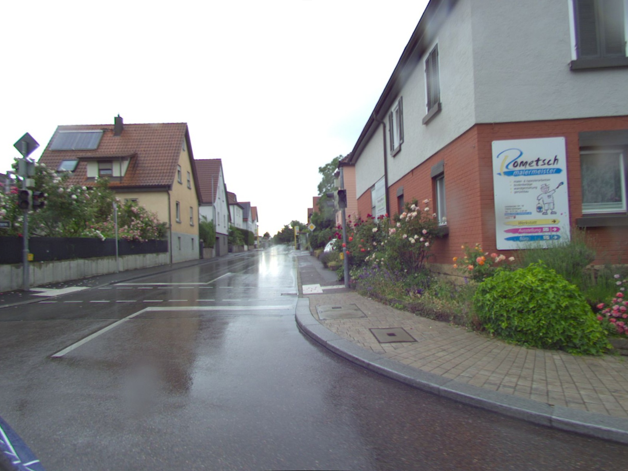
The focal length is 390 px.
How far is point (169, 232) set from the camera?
26114 mm

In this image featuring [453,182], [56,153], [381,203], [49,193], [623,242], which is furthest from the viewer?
[56,153]

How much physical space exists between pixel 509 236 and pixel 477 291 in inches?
54.3

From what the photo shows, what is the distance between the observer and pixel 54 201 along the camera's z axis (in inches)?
516

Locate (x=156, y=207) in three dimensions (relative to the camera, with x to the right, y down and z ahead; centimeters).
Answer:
(-1050, -180, 2607)

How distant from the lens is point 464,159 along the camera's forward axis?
7.96 m

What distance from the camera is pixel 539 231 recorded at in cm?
722

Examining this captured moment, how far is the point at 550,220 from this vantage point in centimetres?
721

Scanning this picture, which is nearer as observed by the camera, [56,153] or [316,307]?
[56,153]

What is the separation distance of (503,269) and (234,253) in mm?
48352

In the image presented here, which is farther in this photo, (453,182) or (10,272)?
(10,272)

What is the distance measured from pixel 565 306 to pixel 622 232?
329 centimetres

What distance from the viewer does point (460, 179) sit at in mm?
8299

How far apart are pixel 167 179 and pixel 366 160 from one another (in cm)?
1437

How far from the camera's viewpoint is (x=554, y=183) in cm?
725

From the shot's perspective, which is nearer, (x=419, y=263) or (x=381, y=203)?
(x=419, y=263)

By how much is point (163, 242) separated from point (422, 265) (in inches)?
796

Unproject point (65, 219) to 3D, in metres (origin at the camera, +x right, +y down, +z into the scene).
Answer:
(-9.73, -0.60, 15.25)

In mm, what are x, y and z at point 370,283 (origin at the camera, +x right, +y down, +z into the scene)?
(1445, 1189, 9998)

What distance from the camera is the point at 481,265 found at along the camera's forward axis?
22.2ft

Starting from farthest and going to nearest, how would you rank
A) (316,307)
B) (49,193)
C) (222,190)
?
1. (222,190)
2. (316,307)
3. (49,193)

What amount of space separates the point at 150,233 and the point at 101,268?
806 centimetres

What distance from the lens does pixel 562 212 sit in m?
7.20
